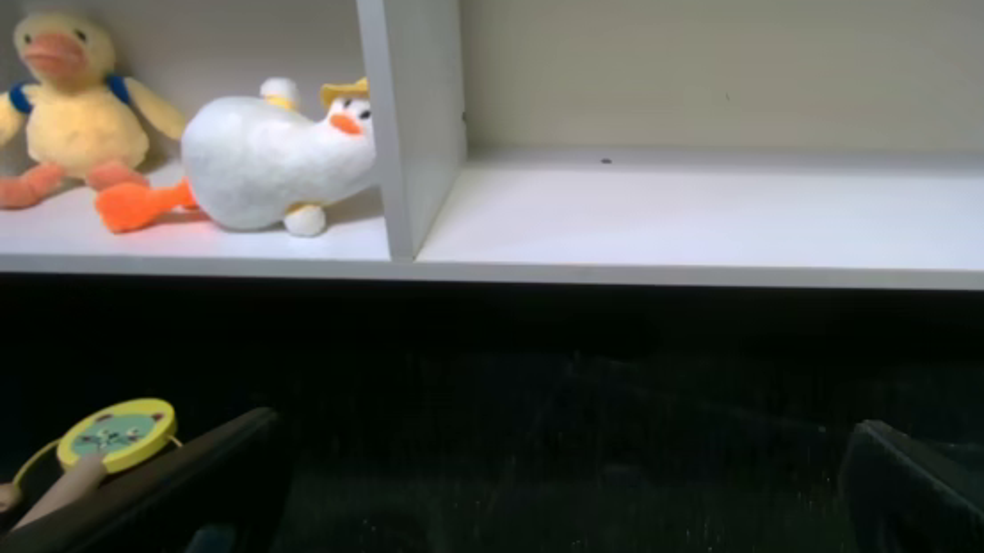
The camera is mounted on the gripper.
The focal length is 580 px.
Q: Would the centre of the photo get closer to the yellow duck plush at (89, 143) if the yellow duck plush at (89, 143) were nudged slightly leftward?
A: no
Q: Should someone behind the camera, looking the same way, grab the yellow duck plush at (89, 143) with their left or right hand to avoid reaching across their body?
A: left
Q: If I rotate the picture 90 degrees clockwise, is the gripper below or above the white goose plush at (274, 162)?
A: below
